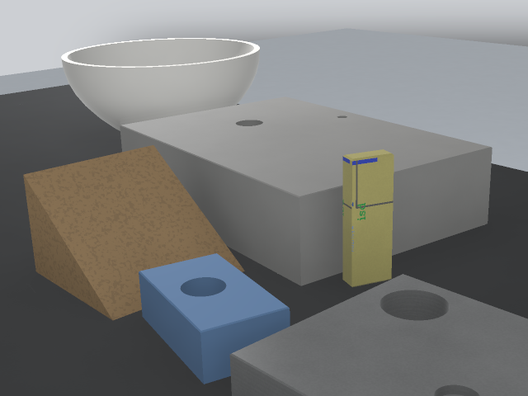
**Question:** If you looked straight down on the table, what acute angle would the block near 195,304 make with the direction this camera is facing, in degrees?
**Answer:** 28 deg

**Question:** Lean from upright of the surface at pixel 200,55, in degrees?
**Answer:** 14 deg

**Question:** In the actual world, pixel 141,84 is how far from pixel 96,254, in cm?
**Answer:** 23.9 cm

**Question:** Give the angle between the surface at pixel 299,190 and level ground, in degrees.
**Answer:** 0 deg

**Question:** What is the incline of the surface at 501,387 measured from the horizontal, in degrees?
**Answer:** 0 deg

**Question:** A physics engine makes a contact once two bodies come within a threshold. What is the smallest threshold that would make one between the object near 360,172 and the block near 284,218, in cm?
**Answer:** 0.8 cm

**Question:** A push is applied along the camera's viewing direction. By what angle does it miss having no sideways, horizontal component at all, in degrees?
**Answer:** 71 deg

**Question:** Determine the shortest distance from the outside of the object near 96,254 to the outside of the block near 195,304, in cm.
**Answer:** 0.6 cm

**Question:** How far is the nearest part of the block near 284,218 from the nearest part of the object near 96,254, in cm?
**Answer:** 1.1 cm

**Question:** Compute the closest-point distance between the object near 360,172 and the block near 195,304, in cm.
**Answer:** 5.6 cm

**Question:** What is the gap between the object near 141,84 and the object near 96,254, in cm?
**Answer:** 16.0 cm

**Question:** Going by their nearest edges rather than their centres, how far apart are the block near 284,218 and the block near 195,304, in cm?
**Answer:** 3.6 cm

